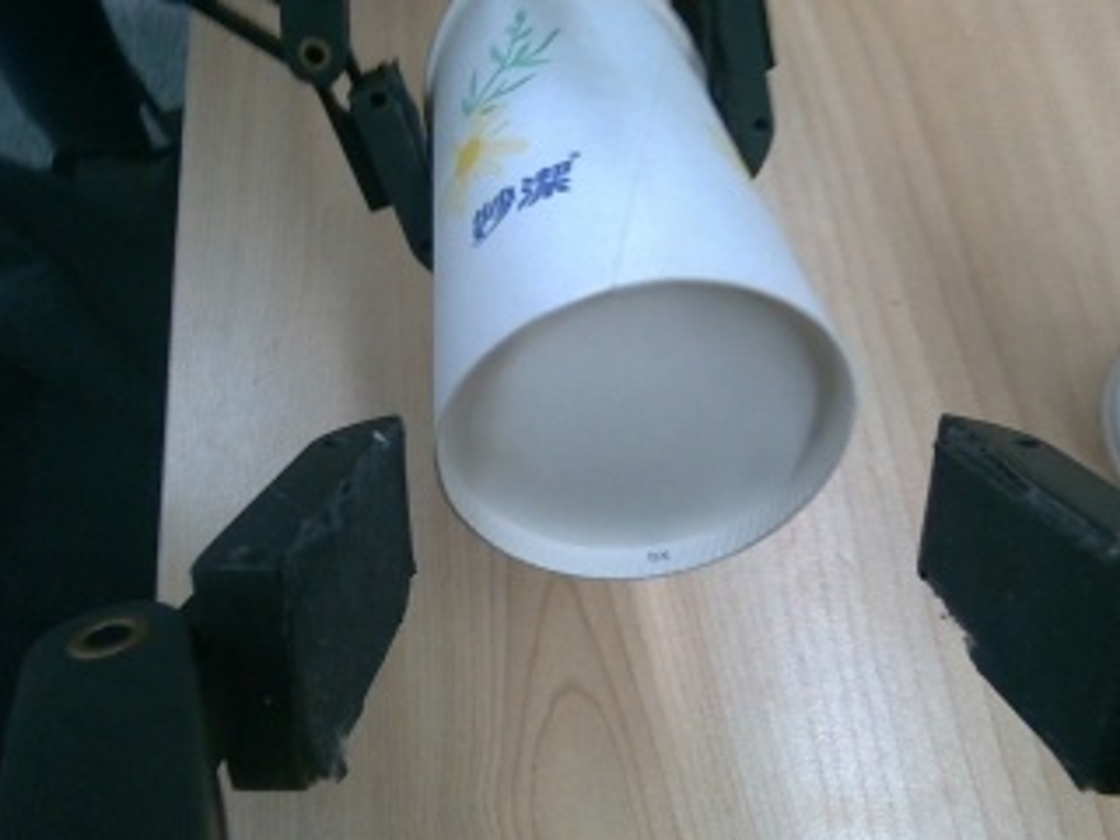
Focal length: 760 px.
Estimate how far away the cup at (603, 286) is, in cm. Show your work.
True span ≈ 4.8 cm
Opposite edges: (436, 291), (807, 282)
Span in the image = √((807 - 436)² + (291 - 282)²) = 371 px
Depth = focal length · true span / span in the image = 760 · 4.8 / 371 = 9.8 cm
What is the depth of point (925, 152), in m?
0.236
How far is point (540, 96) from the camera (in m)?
0.107
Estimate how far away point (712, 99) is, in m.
0.145
